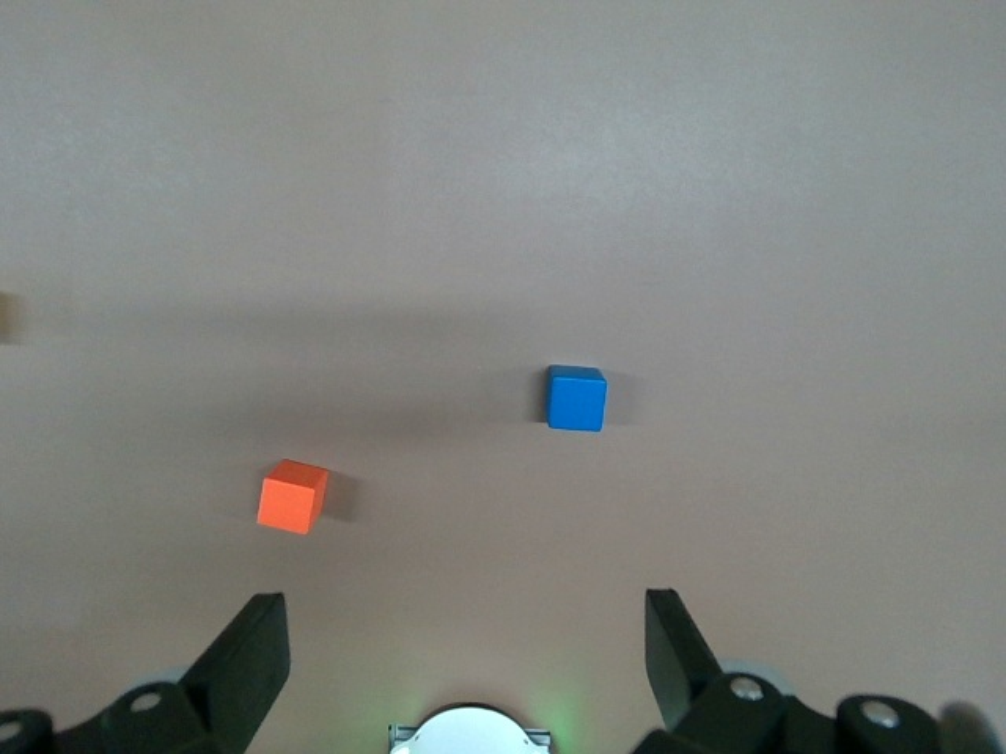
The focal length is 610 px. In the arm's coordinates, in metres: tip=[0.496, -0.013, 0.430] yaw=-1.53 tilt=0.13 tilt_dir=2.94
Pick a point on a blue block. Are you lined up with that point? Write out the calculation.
Blue block: at (577, 388)
Spot straight below the gripper: (504, 335)
Gap right in the picture ≈ 0.066 m
Gap up in the picture ≈ -0.041 m
Picture right, in the arm's axes = (cos(yaw), sin(yaw)) = (cos(-1.53), sin(-1.53)) = (0.041, -0.999)
Picture up, in the arm's axes = (-sin(yaw), cos(yaw)) = (0.999, 0.041)
Move = gap right × picture right + gap up × picture up = 0.066 × (0.041, -0.999) + (-0.041) × (0.999, 0.041) = (-0.038, -0.068) m
New position = tip + move = (0.496, -0.013) + (-0.038, -0.068) = (0.458, -0.081) m
Distance to move = √((-0.038)² + (-0.068)²) = 0.078 m
Lined up (within 0.02 m)? 0.078 ≥ 0.02, so no
